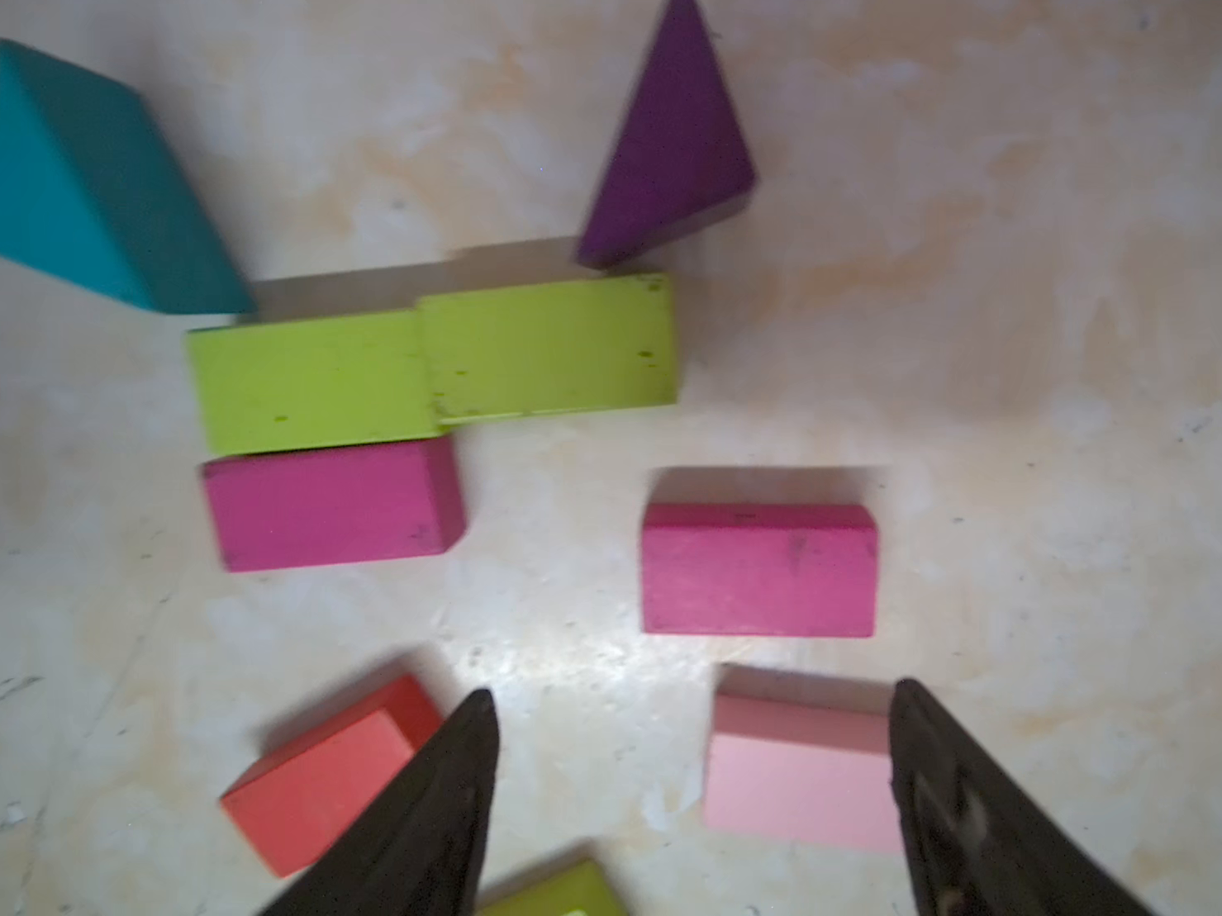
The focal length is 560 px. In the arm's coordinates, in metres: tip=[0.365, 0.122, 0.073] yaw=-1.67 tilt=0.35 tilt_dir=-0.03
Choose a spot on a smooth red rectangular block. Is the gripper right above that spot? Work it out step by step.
Smooth red rectangular block: at (298, 797)
Where the gripper would land: (692, 604)
Gap right in the picture ≈ -0.111 m
Gap up in the picture ≈ -0.059 m
Picture right, in the arm's axes = (cos(yaw), sin(yaw)) = (cos(-1.67), sin(-1.67)) = (-0.099, -0.995)
Picture up, in the arm's axes = (-sin(yaw), cos(yaw)) = (0.995, -0.099)
Move = gap right · picture right + gap up · picture up = -0.111 · (-0.099, -0.995) + (-0.059) · (0.995, -0.099) = (-0.048, 0.116) m
Goal = tip + move = (0.365, 0.122) + (-0.048, 0.116) = (0.317, 0.238) m
Distance to move = √((-0.048)² + 0.116²) = 0.126 m
Lined up (within 0.02 m)? 0.126 ≥ 0.02, so no
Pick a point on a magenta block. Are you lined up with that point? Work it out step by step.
Magenta block: at (744, 570)
Where the gripper would land: (692, 604)
Gap right in the picture ≈ 0.013 m
Gap up in the picture ≈ 0.008 m
Picture right, in the arm's axes = (cos(yaw), sin(yaw)) = (cos(-1.67), sin(-1.67)) = (-0.099, -0.995)
Picture up, in the arm's axes = (-sin(yaw), cos(yaw)) = (0.995, -0.099)
Move = gap right · picture right + gap up · picture up = 0.013 · (-0.099, -0.995) + 0.008 · (0.995, -0.099) = (0.007, -0.014) m
Goal = tip + move = (0.365, 0.122) + (0.007, -0.014) = (0.372, 0.108) m
Distance to move = √(0.007² + (-0.014)²) = 0.016 m
Lined up (within 0.02 m)? 0.016 < 0.02, so yes
